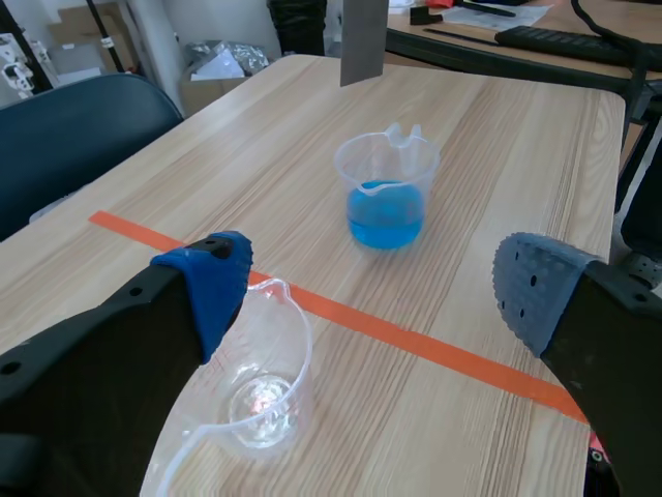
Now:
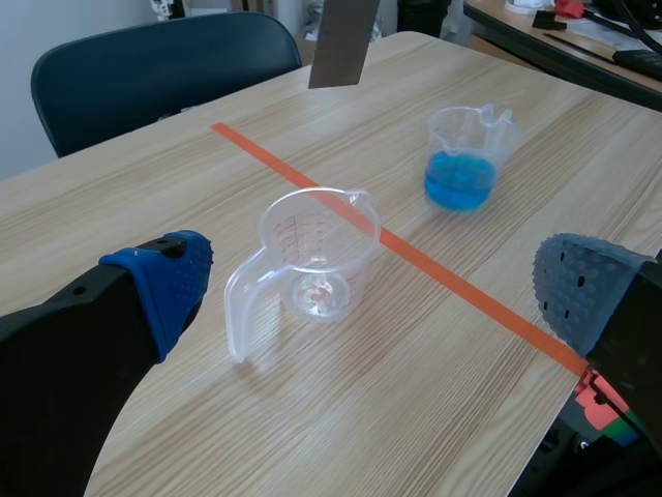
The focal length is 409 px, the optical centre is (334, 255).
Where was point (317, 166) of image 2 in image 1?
hidden
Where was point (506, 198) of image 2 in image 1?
[441, 218]
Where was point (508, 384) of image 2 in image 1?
[515, 463]
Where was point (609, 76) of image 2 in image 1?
[497, 58]
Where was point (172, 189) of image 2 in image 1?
[50, 318]
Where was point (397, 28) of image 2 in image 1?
[281, 49]
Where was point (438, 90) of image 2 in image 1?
[336, 112]
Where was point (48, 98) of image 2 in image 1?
out of view
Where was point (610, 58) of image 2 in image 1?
[493, 40]
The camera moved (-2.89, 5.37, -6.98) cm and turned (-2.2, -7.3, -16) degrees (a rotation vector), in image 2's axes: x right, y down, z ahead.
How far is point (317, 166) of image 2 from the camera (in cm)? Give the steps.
Match in image 1: hidden, so can't triangulate
Estimated depth: about 52.0 cm
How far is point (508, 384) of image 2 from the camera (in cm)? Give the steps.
Match in image 1: (515, 463)
Lens distortion: small
With the camera's turn undone = (515, 463) rotated by (2.2, 7.3, 16) degrees = (509, 505)
Parallax in y = 505 - 384 = 121 px
Pixels from centre = 505 - 255 = 250 px
Depth = (focal length * move down - pixels from centre * move ahead) / parallax = (409 * 5.37 - 250 * (-6.98)) / 121 = (2196.33 - (-1745)) / 121 = 3941.33 / 121 = 32.6 cm
